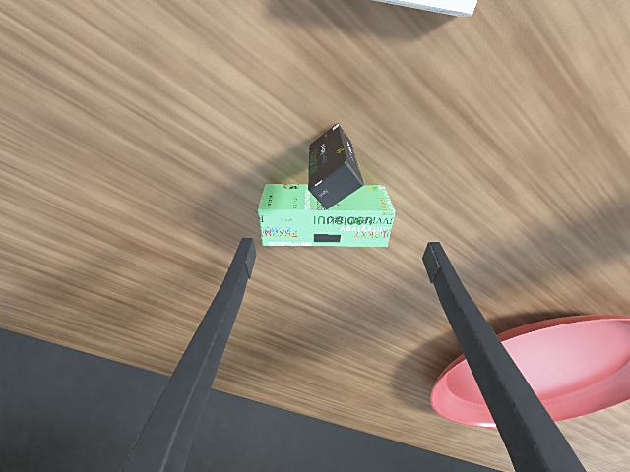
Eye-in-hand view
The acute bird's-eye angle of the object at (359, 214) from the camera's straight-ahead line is 88°.
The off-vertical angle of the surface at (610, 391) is 52°.
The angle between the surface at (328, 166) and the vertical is 0°.
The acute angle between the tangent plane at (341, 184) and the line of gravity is 90°.
